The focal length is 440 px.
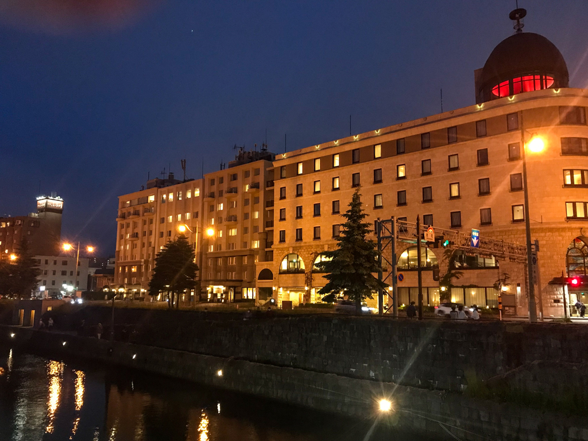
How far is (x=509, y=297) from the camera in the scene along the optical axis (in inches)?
1539

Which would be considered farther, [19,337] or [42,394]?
[19,337]

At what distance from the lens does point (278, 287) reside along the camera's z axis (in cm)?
5931

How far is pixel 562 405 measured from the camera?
49.3 ft

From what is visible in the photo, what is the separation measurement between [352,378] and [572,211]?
27933mm

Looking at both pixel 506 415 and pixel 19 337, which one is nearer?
pixel 506 415

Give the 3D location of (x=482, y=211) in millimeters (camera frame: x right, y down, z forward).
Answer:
(18548, -932, 43219)

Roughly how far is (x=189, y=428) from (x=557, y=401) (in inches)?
641

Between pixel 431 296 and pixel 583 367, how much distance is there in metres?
31.3

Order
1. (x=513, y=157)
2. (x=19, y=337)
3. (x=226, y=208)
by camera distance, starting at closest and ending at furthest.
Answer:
1. (x=513, y=157)
2. (x=19, y=337)
3. (x=226, y=208)

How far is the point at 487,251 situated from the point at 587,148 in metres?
15.1

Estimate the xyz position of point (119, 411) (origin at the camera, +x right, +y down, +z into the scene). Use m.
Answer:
(-9.84, 10.79, 24.83)

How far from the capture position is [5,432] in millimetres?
21078

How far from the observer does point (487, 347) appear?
61.0 feet

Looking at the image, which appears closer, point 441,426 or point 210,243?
point 441,426

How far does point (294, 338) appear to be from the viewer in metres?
26.9

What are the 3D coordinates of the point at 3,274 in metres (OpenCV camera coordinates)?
(-47.85, 8.93, 72.31)

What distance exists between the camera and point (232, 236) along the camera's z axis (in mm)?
73562

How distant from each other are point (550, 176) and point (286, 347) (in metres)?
28.7

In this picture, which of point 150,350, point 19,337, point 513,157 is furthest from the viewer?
point 19,337

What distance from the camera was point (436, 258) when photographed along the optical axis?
152ft

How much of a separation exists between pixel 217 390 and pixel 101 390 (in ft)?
26.7

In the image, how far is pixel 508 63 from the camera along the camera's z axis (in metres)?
47.9
